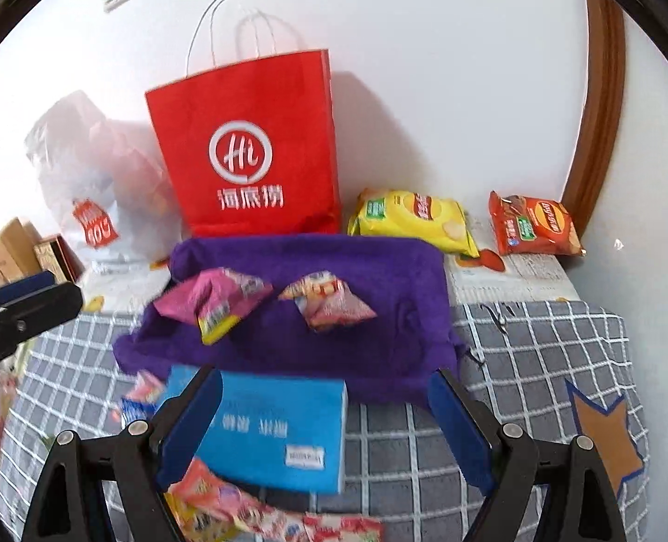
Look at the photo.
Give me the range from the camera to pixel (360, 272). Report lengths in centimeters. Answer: About 36.2 centimetres.
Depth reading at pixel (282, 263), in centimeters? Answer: About 37.8 centimetres.
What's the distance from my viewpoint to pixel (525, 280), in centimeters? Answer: About 34.9 centimetres.
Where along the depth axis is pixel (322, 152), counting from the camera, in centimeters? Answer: About 31.2 centimetres.
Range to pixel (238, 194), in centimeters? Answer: About 35.9 centimetres.
